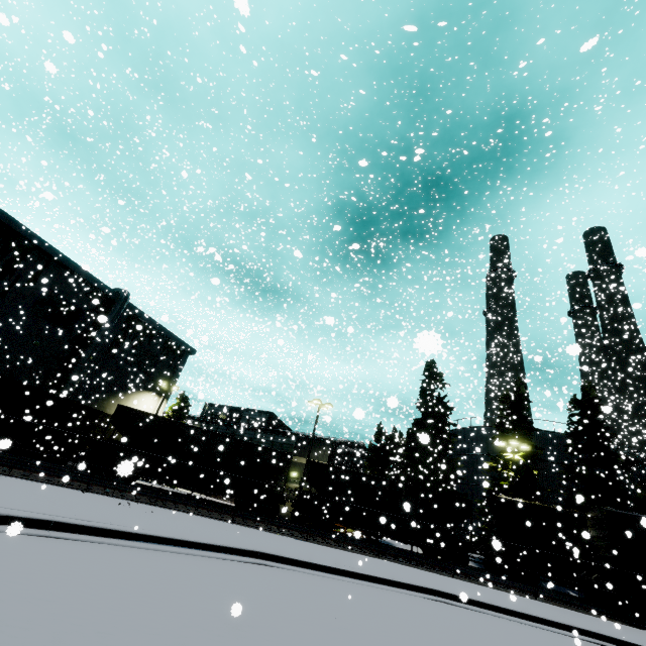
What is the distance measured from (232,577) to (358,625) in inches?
117

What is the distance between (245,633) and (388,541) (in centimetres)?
3087

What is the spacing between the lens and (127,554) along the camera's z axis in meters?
7.20

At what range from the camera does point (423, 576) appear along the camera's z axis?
13.7 m

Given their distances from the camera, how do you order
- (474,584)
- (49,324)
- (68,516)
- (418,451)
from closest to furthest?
(68,516), (474,584), (49,324), (418,451)

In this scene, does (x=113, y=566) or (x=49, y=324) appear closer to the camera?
(x=113, y=566)

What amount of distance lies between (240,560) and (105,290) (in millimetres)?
31605

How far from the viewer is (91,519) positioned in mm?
8195

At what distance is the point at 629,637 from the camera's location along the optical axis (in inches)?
459

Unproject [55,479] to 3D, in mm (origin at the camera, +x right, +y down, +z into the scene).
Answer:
(-12231, 7164, 14742)

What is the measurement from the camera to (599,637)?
10.9 metres

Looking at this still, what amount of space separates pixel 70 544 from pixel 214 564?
10.7ft

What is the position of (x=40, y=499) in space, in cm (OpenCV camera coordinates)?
(-811, 506, 928)

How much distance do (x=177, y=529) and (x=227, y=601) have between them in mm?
5151

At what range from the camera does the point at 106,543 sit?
7.51 m

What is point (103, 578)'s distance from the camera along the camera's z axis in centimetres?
546

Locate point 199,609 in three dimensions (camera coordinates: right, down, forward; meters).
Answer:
(-2.01, 4.64, 5.24)

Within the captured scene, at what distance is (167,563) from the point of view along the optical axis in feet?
23.8

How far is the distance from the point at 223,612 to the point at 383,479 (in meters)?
20.3

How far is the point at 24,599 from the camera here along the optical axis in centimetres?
415

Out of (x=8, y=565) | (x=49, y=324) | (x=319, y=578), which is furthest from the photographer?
(x=49, y=324)

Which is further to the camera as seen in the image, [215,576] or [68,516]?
[68,516]

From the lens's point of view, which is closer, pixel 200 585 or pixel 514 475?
pixel 200 585
